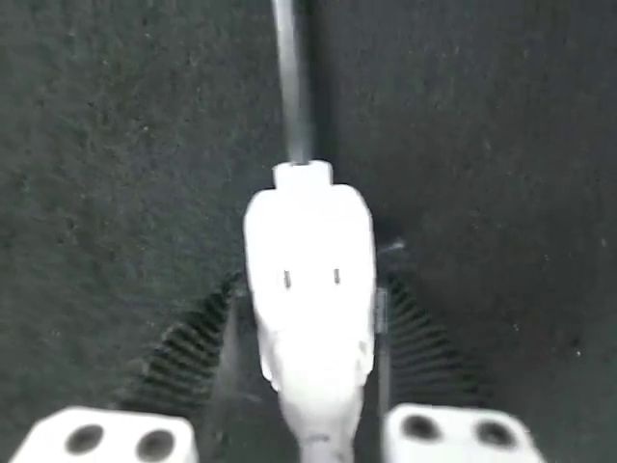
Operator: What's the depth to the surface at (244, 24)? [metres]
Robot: The distance from the camera to the surface at (244, 24) is 0.11 m.
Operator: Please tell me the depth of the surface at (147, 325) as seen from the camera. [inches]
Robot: The surface at (147, 325) lies at roughly 5 in from the camera.
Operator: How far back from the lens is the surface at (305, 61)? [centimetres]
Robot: The estimated depth of the surface at (305, 61) from the camera is 12 cm.
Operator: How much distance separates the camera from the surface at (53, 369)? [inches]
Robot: The surface at (53, 369) lies at roughly 5 in from the camera.
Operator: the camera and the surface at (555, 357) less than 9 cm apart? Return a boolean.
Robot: false
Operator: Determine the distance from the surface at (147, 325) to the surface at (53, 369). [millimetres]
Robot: Between the surface at (147, 325) and the surface at (53, 369), the distance is 30 mm.
